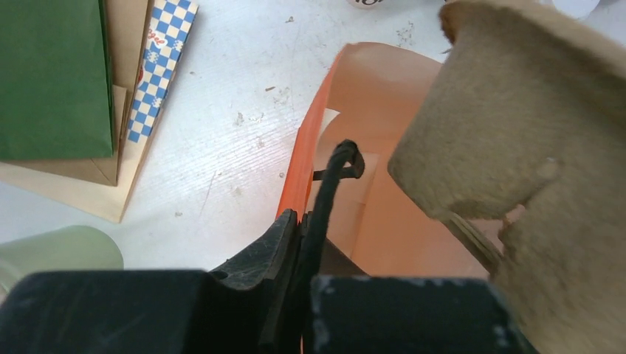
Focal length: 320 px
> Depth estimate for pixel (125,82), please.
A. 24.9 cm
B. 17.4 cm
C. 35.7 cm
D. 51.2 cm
C.
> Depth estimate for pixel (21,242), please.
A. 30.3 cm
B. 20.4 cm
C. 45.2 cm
A.
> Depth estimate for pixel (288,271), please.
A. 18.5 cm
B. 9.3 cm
B.
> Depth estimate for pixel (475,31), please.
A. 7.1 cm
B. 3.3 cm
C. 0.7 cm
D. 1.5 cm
A.
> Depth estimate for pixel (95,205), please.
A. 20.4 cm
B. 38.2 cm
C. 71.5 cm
B.
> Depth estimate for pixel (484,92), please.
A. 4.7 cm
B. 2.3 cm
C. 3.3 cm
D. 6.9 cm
D.
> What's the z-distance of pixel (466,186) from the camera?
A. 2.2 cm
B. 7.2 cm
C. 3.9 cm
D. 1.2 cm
B.
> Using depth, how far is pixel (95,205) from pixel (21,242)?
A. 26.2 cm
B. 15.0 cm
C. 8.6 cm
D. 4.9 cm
C.
